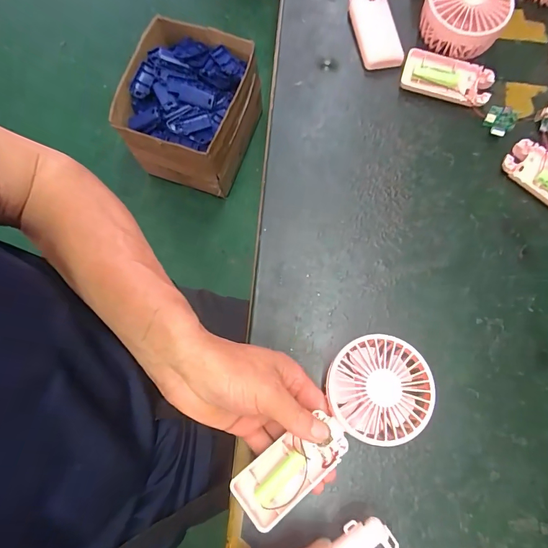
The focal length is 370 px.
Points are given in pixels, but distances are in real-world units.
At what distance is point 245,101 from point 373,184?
2.497ft

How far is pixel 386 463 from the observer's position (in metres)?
0.32

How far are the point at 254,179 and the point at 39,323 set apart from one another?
3.143 feet

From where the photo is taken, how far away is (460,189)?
1.246ft

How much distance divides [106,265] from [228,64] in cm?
89.6

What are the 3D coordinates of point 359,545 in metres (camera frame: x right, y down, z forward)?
(0.067, 0.210, 0.267)

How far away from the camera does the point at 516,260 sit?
356 millimetres

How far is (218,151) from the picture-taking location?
101.3 centimetres

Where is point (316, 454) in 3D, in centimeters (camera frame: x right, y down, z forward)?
(3.6, 14.7, 28.8)

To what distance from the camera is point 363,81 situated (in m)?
0.42

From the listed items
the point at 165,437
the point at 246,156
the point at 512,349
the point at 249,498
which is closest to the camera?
the point at 249,498

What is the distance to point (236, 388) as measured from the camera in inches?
10.19

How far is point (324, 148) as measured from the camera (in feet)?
1.30

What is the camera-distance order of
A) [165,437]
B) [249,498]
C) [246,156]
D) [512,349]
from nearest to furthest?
1. [249,498]
2. [512,349]
3. [165,437]
4. [246,156]

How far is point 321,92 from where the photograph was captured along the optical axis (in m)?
0.41

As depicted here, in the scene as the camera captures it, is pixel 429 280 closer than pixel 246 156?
Yes

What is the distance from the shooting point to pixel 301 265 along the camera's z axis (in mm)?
365

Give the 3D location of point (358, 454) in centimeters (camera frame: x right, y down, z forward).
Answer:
(7.7, 16.3, 31.6)

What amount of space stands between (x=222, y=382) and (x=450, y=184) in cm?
30.6

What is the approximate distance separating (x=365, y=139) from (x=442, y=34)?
13.6cm

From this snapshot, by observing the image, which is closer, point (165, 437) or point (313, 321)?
point (313, 321)

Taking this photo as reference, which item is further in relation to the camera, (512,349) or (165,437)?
(165,437)

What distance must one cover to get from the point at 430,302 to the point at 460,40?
0.28 meters
